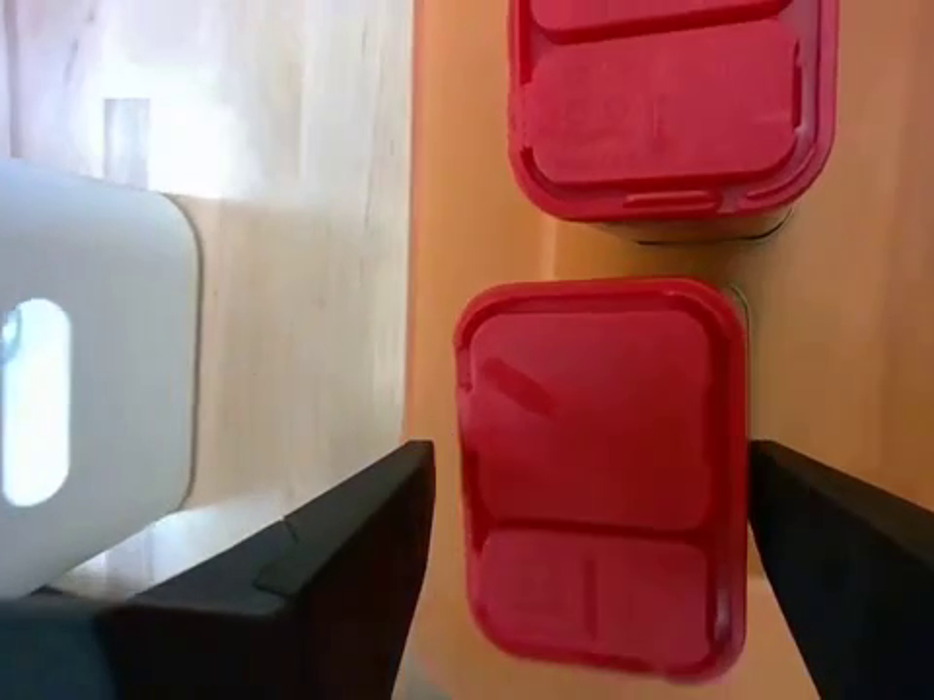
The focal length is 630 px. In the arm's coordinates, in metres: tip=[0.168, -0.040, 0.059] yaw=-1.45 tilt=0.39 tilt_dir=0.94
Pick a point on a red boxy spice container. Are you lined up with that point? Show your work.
Red boxy spice container: at (600, 362)
Spot straight below the gripper: (593, 465)
Gap right in the picture ≈ 0.002 m
Gap up in the picture ≈ 0.019 m
Picture right, in the arm's axes = (cos(yaw), sin(yaw)) = (cos(-1.45), sin(-1.45)) = (0.121, -0.993)
Picture up, in the arm's axes = (-sin(yaw), cos(yaw)) = (0.993, 0.121)
Move = gap right × picture right + gap up × picture up = 0.002 × (0.121, -0.993) + 0.019 × (0.993, 0.121) = (0.019, 0.000) m
Goal = tip + move = (0.168, -0.040) + (0.019, 0.000) = (0.187, -0.040) m
Length of the move = √(0.019² + 0.000²) = 0.019 m
Lined up (within 0.02 m)? 0.019 < 0.02, so yes
